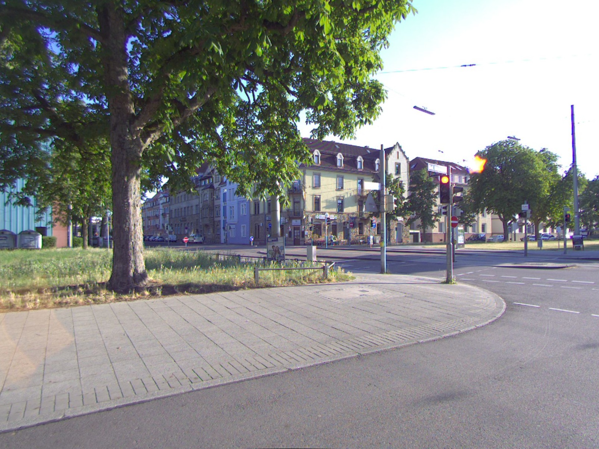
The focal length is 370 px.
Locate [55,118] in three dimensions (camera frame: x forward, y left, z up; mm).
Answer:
(9871, 6578, 2740)

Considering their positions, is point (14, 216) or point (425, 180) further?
point (425, 180)

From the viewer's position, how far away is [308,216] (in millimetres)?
55242

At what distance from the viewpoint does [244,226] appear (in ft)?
221

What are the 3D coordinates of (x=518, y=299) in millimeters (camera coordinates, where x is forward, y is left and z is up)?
(7985, -4707, -1553)

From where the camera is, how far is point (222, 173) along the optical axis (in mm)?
12785

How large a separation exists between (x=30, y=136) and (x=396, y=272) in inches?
480

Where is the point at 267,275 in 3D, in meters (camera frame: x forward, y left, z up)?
(9.45, 0.82, -1.27)

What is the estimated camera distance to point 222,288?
8196mm

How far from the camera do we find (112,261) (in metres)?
7.57

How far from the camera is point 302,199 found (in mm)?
55735

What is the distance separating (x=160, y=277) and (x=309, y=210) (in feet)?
159

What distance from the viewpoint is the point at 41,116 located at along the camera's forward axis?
404 inches

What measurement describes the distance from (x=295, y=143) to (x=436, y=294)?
5.16 meters

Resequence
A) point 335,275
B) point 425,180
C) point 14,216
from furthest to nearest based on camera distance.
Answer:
point 425,180
point 14,216
point 335,275

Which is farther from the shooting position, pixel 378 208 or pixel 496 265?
pixel 496 265

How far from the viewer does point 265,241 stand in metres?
13.9

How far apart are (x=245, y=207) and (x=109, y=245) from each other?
196 feet

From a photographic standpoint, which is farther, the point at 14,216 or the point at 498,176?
the point at 498,176

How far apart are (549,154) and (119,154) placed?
7310cm

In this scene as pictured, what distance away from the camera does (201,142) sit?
40.0 ft

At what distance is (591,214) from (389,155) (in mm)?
46999

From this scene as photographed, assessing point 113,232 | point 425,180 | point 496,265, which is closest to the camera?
point 113,232
